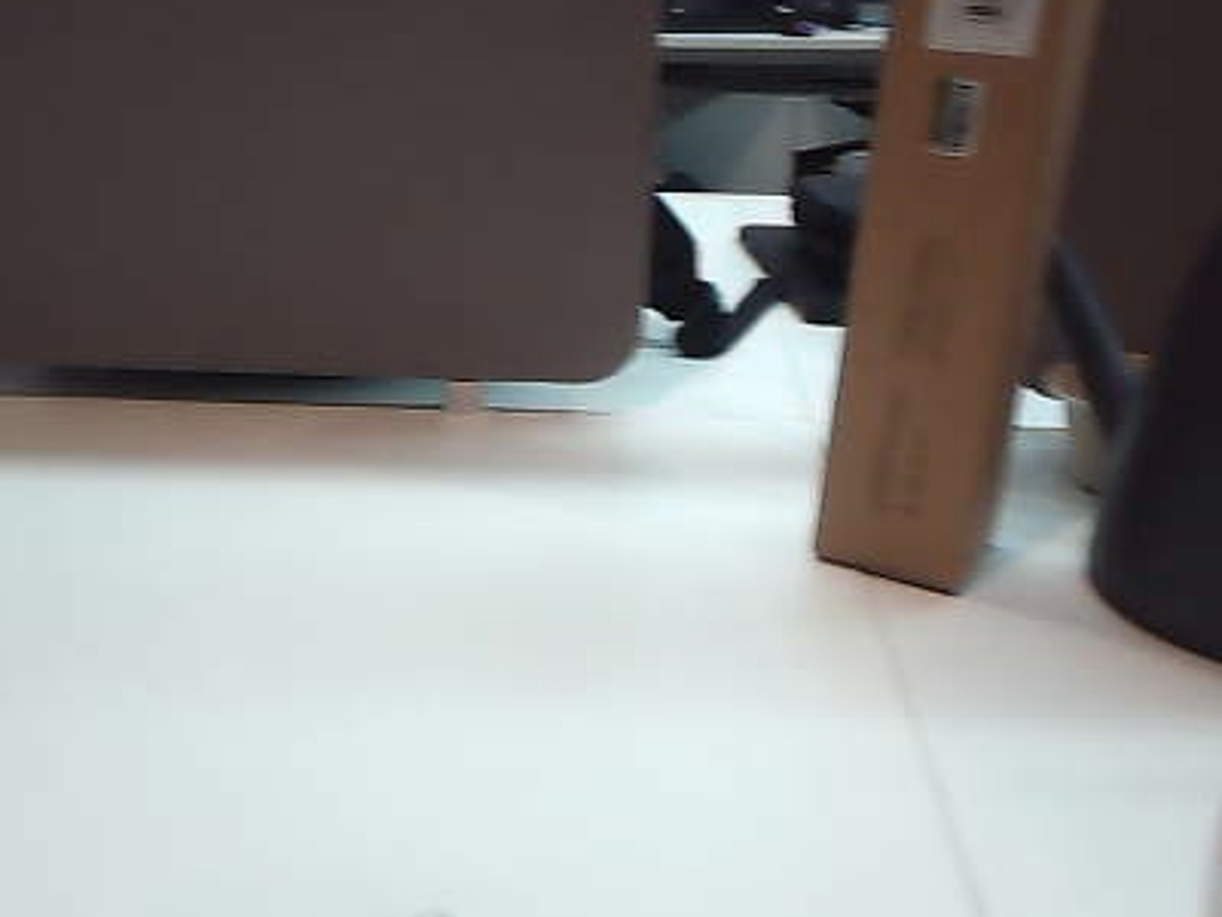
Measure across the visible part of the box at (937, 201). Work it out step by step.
True size ≈ 7.1 cm
Opposite edges: (870, 191), (1051, 220)
Apparent size = √((1051 - 870)² + (220 - 191)²) = 183 px
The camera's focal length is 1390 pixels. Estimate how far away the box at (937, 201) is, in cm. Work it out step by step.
Distance = focal length · true size / apparent size = 1390 · 7.1 / 183 = 53.9 cm
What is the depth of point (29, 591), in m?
0.58
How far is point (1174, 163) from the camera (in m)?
0.71
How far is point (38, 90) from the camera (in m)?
0.73
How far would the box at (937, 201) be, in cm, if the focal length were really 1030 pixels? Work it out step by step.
Distance = focal length · true size / apparent size = 1030 · 7.1 / 183 = 40.0 cm
